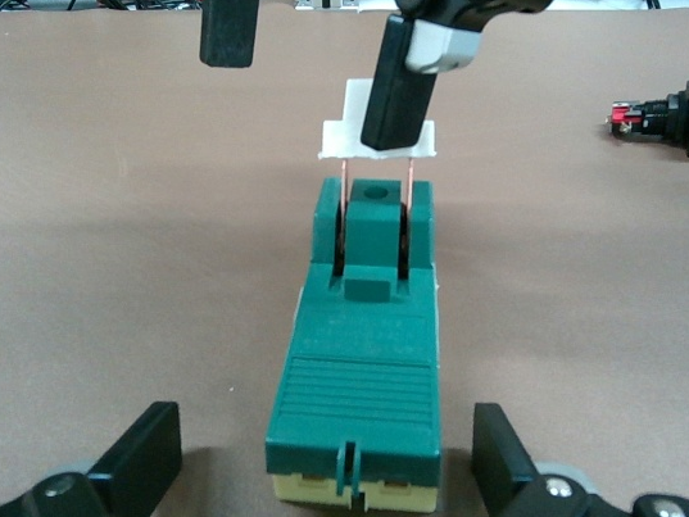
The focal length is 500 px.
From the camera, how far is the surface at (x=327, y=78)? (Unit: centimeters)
roughly 42.4 cm
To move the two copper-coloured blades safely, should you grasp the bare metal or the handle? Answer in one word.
Handle
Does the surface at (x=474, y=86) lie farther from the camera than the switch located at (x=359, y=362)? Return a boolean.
true
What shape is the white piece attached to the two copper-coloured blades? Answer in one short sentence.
It is shaped roughly like an upside-down T.
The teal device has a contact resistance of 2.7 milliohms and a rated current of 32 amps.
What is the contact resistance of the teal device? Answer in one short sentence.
Its contact resistance is 2.7 milliohms.
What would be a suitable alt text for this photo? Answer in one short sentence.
A teal knife switch on a brown surface with black robot gripper parts around it.
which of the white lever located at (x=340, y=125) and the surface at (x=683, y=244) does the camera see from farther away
the surface at (x=683, y=244)
